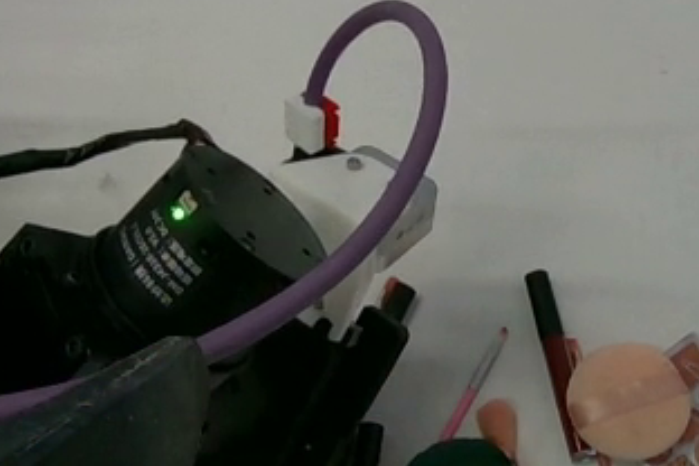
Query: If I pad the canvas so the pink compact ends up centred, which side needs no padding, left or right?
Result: left
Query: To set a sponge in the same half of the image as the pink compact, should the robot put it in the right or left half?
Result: right
